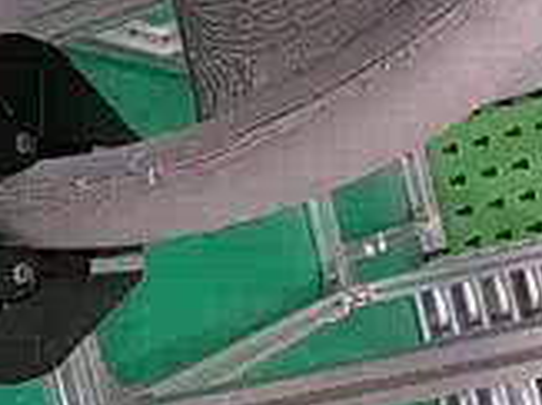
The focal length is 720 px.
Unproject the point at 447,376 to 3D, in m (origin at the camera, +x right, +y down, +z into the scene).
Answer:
(0.070, 0.070, 0.278)

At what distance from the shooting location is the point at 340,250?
708 millimetres

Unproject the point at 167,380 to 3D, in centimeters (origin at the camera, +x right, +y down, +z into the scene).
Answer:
(-5.2, 9.6, 40.5)

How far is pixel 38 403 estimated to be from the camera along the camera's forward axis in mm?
351

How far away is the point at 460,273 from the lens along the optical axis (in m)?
0.685

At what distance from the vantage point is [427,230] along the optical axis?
1073mm

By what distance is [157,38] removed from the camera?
510 millimetres

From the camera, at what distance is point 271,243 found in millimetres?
615

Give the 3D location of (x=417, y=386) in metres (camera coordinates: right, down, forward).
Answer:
(0.059, 0.074, 0.283)

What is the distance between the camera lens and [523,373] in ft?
0.876

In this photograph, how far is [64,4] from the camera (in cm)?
35.0

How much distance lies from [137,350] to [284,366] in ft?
0.578

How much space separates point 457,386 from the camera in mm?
277
